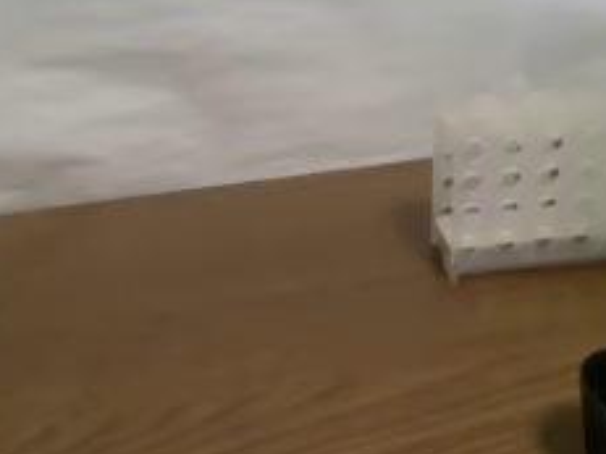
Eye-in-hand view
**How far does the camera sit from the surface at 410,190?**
619 millimeters

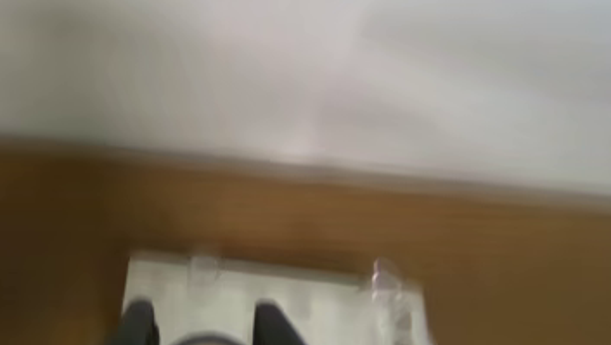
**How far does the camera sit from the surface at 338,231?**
474 millimeters

